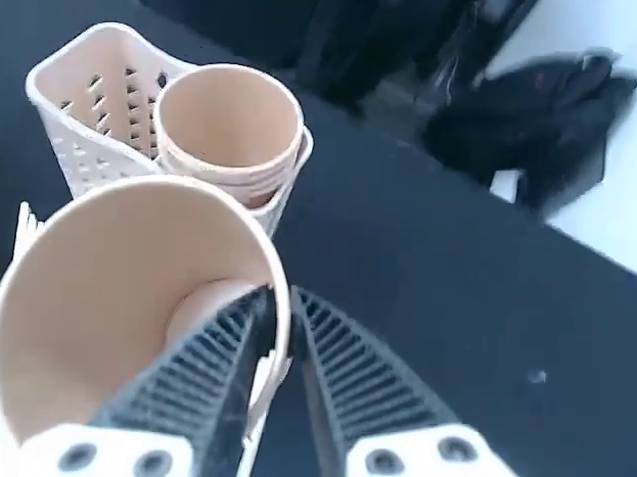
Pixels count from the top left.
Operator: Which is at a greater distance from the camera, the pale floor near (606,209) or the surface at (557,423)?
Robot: the pale floor near (606,209)
